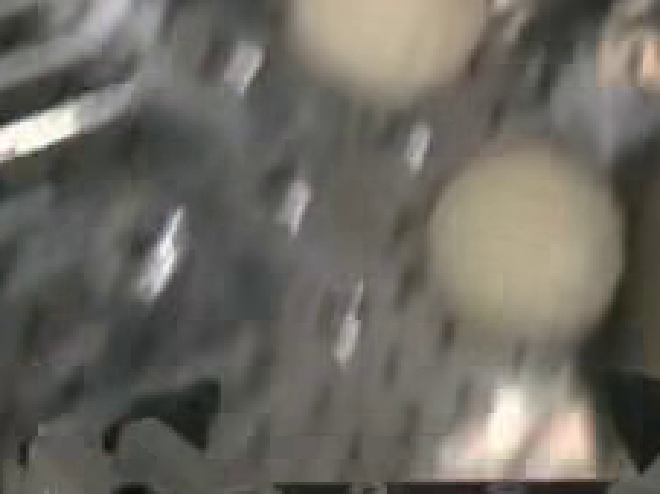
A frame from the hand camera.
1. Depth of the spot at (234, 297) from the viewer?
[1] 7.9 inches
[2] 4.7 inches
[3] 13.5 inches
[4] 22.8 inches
3
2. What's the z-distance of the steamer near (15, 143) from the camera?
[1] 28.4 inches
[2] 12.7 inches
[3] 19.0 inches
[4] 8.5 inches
2
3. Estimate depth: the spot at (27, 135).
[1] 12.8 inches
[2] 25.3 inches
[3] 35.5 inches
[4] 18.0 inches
1
